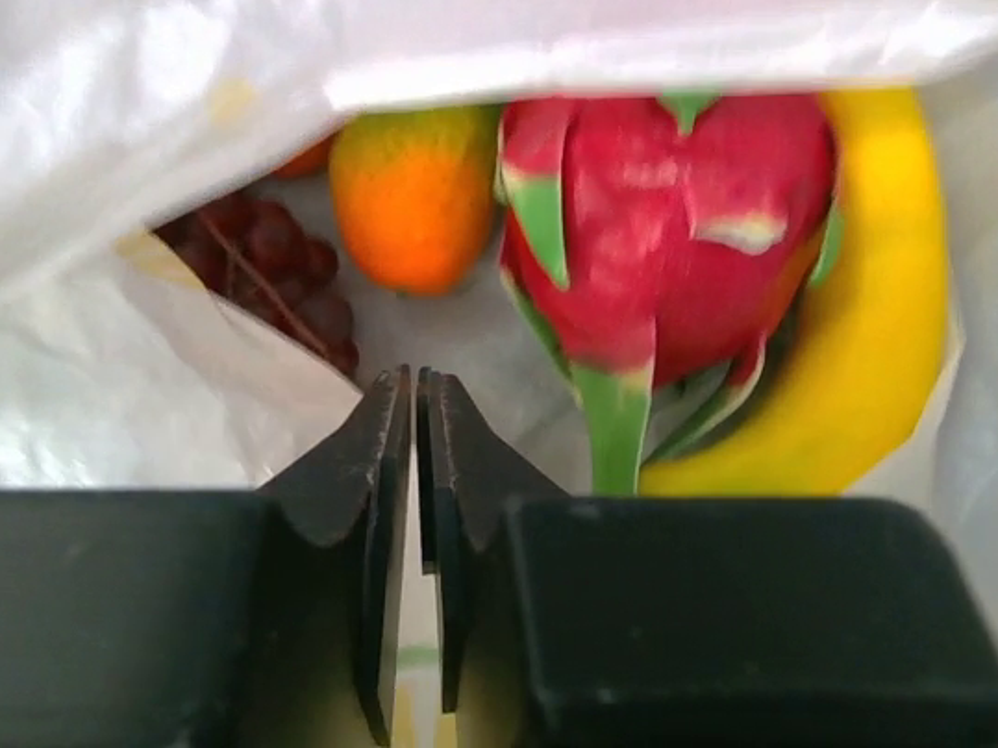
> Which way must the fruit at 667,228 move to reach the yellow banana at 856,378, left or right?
right
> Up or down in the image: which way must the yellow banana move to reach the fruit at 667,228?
up
